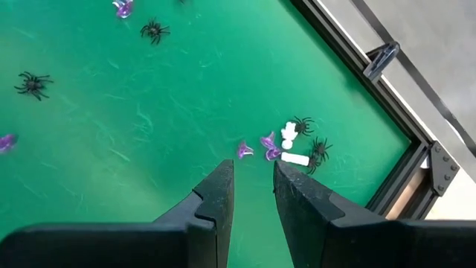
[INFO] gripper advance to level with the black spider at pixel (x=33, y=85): 162 millimetres.
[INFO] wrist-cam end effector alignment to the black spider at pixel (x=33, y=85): 228 millimetres left and 12 millimetres up.
